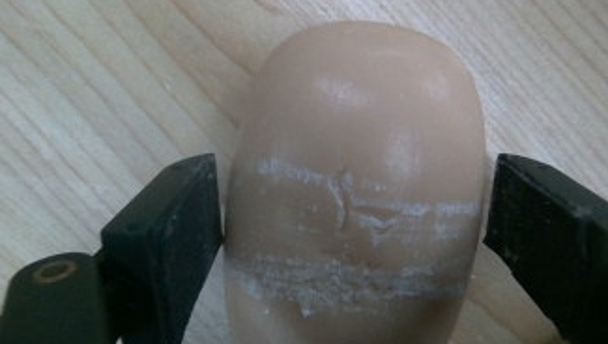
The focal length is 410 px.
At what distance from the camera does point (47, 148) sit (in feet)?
0.377

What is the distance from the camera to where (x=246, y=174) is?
82 mm

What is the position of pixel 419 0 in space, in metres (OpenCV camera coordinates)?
(0.029, -0.043, 0.100)

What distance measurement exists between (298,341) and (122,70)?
3.20 inches

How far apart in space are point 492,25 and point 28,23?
0.120 meters

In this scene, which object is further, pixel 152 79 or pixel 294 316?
pixel 152 79

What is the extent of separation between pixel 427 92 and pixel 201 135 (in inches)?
2.43

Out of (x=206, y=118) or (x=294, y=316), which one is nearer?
(x=294, y=316)

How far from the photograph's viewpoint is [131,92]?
0.110 metres

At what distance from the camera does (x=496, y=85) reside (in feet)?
0.332

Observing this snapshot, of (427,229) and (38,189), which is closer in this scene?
(427,229)

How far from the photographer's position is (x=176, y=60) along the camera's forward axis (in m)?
0.108

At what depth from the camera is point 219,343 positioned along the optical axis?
11.9 centimetres

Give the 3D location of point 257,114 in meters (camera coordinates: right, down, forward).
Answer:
(-0.009, -0.011, 0.081)

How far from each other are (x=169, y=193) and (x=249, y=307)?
0.029m

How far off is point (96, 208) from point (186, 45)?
5.1cm

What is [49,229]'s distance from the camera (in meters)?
0.118

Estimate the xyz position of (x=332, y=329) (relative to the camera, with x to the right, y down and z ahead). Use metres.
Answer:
(0.006, 0.031, 0.080)

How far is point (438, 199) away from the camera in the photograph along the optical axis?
2.96 inches

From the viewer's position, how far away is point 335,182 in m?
0.075

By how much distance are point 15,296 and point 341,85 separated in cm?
6.0
